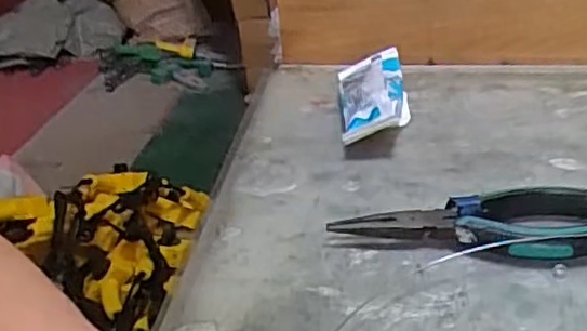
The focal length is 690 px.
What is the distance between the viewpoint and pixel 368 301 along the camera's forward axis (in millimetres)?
348

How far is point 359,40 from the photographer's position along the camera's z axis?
0.643 m

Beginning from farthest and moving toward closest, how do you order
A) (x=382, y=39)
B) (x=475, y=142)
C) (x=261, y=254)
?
(x=382, y=39)
(x=475, y=142)
(x=261, y=254)

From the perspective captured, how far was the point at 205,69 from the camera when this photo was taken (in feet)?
8.583

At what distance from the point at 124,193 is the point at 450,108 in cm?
99.9

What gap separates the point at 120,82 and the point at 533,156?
2.324 m

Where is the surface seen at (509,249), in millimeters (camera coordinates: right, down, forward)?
(118, 46, 365)

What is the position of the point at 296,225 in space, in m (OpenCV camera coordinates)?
(0.003, 0.036, 0.413)

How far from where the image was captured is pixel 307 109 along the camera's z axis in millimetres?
561

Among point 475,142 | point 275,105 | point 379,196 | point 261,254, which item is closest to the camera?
point 261,254

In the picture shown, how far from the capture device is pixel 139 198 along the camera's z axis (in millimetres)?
1410

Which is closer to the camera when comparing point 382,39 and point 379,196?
point 379,196

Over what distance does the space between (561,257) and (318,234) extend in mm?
137

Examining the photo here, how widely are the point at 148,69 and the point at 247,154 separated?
87.97 inches

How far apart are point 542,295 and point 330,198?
152 millimetres

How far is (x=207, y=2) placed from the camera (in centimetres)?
276.7

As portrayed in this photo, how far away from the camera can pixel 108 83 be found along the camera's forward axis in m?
2.668

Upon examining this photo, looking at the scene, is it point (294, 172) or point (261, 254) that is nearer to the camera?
point (261, 254)

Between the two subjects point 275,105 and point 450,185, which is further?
point 275,105

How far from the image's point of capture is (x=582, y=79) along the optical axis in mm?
580

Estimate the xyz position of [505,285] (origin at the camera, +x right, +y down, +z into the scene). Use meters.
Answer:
(0.112, 0.063, 0.353)

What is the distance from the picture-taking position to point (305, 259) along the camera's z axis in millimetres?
386

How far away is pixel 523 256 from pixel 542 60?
31.3 centimetres
